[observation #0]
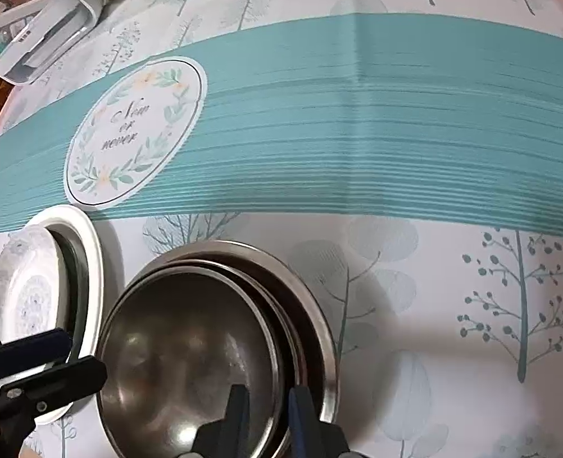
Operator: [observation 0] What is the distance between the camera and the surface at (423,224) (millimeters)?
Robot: 206
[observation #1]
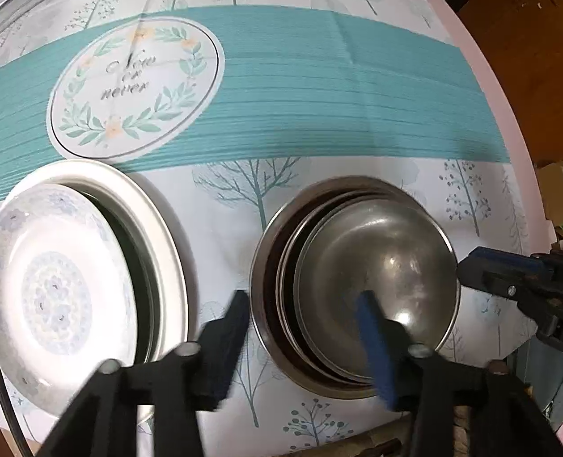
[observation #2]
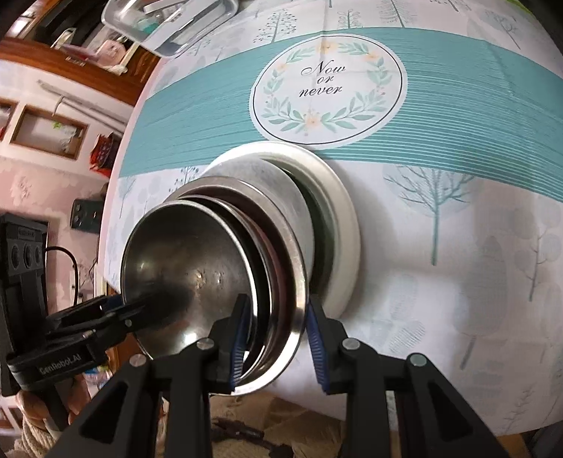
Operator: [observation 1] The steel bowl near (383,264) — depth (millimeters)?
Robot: 159
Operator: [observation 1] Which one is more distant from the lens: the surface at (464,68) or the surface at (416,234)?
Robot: surface at (464,68)
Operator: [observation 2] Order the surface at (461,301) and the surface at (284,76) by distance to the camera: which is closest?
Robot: surface at (461,301)
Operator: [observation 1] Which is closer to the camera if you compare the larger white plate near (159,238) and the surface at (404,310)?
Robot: surface at (404,310)
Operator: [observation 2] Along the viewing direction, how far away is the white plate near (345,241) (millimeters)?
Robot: 180
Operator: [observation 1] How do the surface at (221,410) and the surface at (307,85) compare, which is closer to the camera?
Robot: surface at (221,410)
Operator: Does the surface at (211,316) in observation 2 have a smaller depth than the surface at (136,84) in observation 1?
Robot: yes
